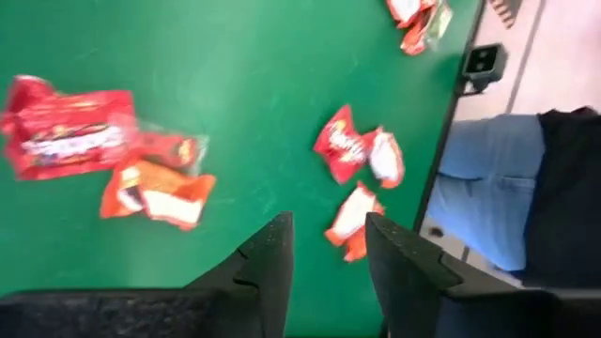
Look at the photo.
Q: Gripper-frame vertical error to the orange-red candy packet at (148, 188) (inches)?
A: 1.3 inches down.
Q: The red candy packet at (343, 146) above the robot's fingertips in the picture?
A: Yes.
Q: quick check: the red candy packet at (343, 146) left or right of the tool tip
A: Right.
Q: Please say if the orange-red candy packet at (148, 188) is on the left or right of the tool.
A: Left.
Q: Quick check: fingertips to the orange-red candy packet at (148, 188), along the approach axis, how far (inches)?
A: About 4.5 inches.
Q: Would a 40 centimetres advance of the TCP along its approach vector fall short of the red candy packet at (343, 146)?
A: No.
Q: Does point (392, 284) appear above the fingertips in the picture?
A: No.
